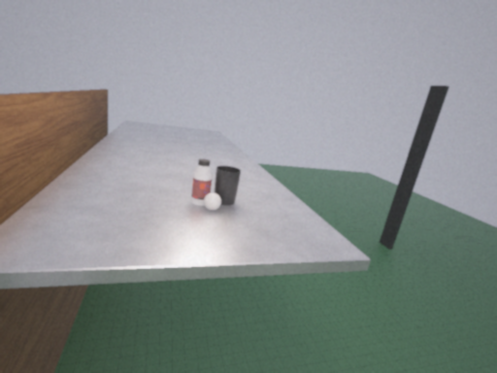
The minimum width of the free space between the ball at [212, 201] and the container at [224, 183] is 2.0 cm.
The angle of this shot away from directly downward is 73 deg.
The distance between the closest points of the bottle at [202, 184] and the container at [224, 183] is 1.1 cm.
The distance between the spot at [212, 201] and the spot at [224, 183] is 6.9 cm.
